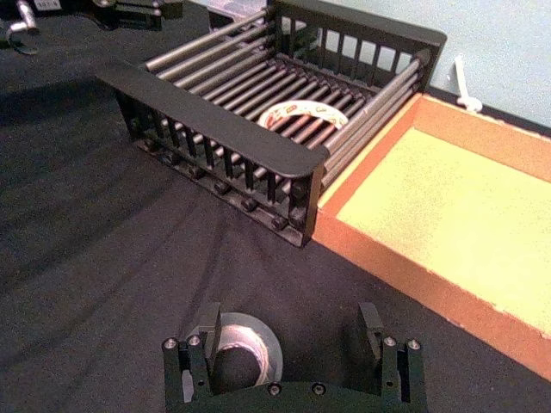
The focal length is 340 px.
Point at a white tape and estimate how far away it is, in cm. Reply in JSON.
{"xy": [301, 113], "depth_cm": 36.3}
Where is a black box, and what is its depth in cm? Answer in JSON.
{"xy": [216, 116], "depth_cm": 23.5}
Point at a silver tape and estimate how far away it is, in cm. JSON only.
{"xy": [248, 347], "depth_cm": 20.5}
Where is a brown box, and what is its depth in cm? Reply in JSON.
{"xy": [448, 285], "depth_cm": 20.8}
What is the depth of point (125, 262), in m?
0.26
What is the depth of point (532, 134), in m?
0.31
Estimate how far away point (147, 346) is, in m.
0.21
